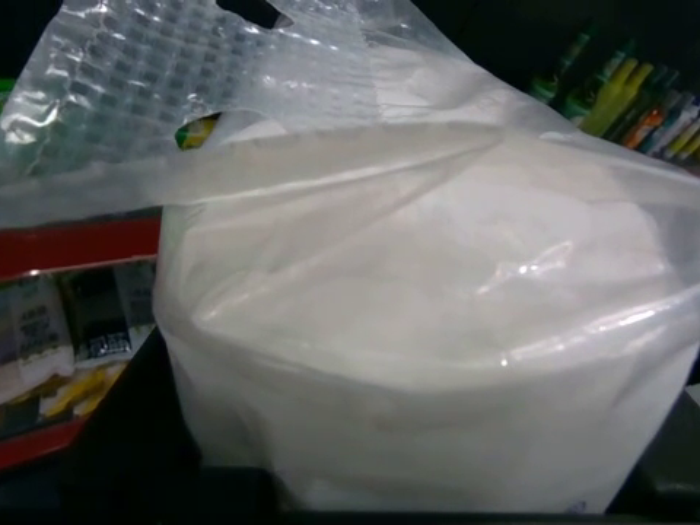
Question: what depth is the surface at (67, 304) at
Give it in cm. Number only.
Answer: 67.9

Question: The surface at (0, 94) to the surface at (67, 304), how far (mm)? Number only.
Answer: 428

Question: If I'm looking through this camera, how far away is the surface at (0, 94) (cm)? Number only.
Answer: 32.7

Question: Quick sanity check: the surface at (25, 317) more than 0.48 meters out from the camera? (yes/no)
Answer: yes

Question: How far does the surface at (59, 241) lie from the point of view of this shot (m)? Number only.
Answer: 0.385

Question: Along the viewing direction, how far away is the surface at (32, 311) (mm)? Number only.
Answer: 659

